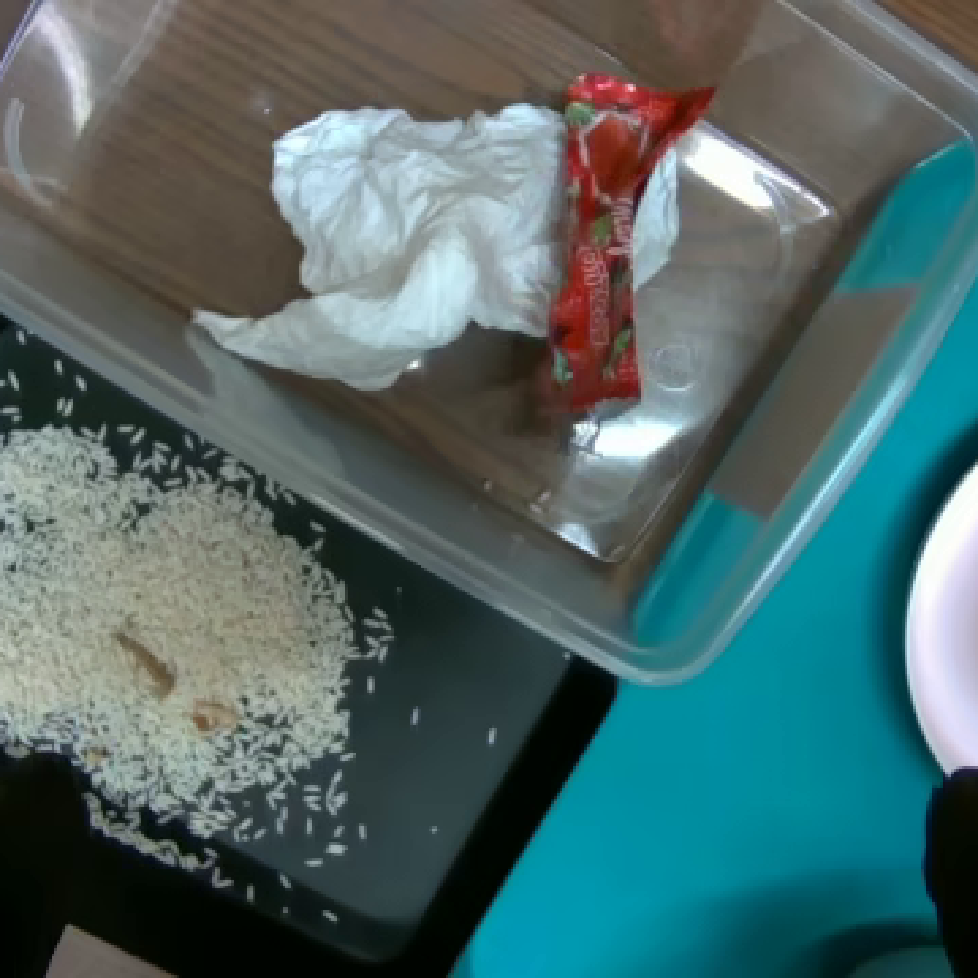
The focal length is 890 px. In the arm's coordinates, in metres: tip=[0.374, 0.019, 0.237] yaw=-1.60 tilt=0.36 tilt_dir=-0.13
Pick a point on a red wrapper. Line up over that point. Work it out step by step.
Red wrapper: at (626, 118)
Spot straight below the gripper: (487, 554)
Gap right in the picture: about 0.046 m
Gap up in the picture: about 0.140 m
Picture right, in the arm's axes = (cos(yaw), sin(yaw)) = (cos(-1.60), sin(-1.60)) = (-0.029, -1.000)
Picture up, in the arm's axes = (-sin(yaw), cos(yaw)) = (1.000, -0.029)
Move = gap right * picture right + gap up * picture up = 0.046 * (-0.029, -1.000) + 0.140 * (1.000, -0.029) = (0.139, -0.050) m
Target = tip + move = (0.374, 0.019) + (0.139, -0.050) = (0.513, -0.031) m
Distance to move = sqrt(0.139^2 + (-0.050)^2) = 0.148 m
Already lined up (within 0.02 m)? 0.148 >= 0.02, so no
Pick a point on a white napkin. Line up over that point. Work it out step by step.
White napkin: at (419, 202)
Spot straight below the gripper: (487, 554)
Gap right in the picture: about -0.022 m
Gap up in the picture: about 0.106 m
Picture right, in the arm's axes = (cos(yaw), sin(yaw)) = (cos(-1.60), sin(-1.60)) = (-0.029, -1.000)
Picture up, in the arm's axes = (-sin(yaw), cos(yaw)) = (1.000, -0.029)
Move = gap right * picture right + gap up * picture up = -0.022 * (-0.029, -1.000) + 0.106 * (1.000, -0.029) = (0.107, 0.019) m
Target = tip + move = (0.374, 0.019) + (0.107, 0.019) = (0.481, 0.038) m
Distance to move = sqrt(0.107^2 + 0.019^2) = 0.109 m
Already lined up (within 0.02 m)? 0.109 >= 0.02, so no
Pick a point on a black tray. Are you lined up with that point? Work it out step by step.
Black tray: at (474, 669)
Spot straight below the gripper: (487, 554)
Gap right in the picture: about -0.003 m
Gap up in the picture: about -0.059 m
Picture right, in the arm's axes = (cos(yaw), sin(yaw)) = (cos(-1.60), sin(-1.60)) = (-0.029, -1.000)
Picture up, in the arm's axes = (-sin(yaw), cos(yaw)) = (1.000, -0.029)
Move = gap right * picture right + gap up * picture up = -0.003 * (-0.029, -1.000) + (-0.059) * (1.000, -0.029) = (-0.059, 0.005) m
Target = tip + move = (0.374, 0.019) + (-0.059, 0.005) = (0.315, 0.024) m
Distance to move = sqrt((-0.059)^2 + 0.005^2) = 0.059 m
Lined up (within 0.02 m)? 0.059 >= 0.02, so no
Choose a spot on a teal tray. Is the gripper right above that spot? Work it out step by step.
Teal tray: at (729, 846)
Spot straight below the gripper: (487, 554)
Gap right in the picture: about 0.100 m
Gap up in the picture: about -0.132 m
Picture right, in the arm's axes = (cos(yaw), sin(yaw)) = (cos(-1.60), sin(-1.60)) = (-0.029, -1.000)
Picture up, in the arm's axes = (-sin(yaw), cos(yaw)) = (1.000, -0.029)
Move = gap right * picture right + gap up * picture up = 0.100 * (-0.029, -1.000) + (-0.132) * (1.000, -0.029) = (-0.135, -0.096) m
Target = tip + move = (0.374, 0.019) + (-0.135, -0.096) = (0.239, -0.077) m
Distance to move = sqrt((-0.135)^2 + (-0.096)^2) = 0.166 m
Lined up (within 0.02 m)? 0.166 >= 0.02, so no
